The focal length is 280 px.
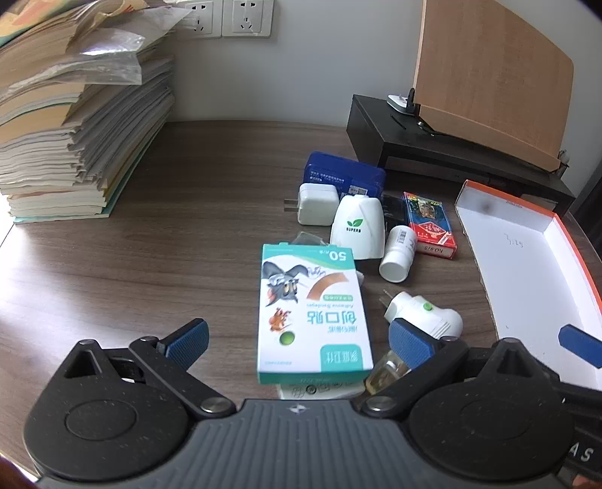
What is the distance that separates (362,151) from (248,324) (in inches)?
12.13

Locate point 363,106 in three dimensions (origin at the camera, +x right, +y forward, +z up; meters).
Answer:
(0.102, 0.393, 0.239)

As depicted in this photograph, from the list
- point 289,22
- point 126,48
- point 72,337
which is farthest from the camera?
point 289,22

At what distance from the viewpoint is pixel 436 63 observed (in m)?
0.300

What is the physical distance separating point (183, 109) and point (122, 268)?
0.369 metres

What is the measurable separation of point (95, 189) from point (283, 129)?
330 mm

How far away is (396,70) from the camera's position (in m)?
0.414

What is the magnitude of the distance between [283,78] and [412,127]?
0.245m

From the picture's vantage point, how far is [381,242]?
0.837 feet

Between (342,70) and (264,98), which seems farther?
(264,98)

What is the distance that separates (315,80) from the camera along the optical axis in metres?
0.435

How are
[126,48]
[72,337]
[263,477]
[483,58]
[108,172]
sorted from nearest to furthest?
[263,477]
[126,48]
[72,337]
[108,172]
[483,58]

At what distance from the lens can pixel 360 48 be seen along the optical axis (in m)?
0.387

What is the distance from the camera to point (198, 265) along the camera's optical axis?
0.262 metres

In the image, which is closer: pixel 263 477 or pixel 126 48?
pixel 263 477

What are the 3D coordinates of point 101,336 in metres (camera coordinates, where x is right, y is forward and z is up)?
(-0.178, 0.198, -0.071)

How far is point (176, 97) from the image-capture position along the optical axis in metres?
0.438

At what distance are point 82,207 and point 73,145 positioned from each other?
0.315 ft

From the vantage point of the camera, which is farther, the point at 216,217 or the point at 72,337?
the point at 216,217

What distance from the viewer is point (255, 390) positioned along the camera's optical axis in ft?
0.636

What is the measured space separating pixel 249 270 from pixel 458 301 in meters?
0.221

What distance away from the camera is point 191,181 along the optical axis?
343 mm

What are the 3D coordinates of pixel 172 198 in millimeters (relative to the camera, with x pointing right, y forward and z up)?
(-157, 319, 72)
